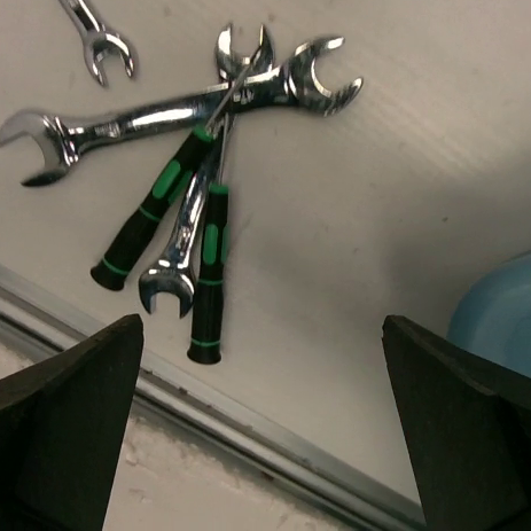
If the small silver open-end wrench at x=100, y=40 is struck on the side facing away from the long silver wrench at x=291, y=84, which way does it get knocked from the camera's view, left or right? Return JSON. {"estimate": "right"}
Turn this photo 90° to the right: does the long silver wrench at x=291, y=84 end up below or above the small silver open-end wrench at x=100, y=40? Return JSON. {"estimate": "below"}
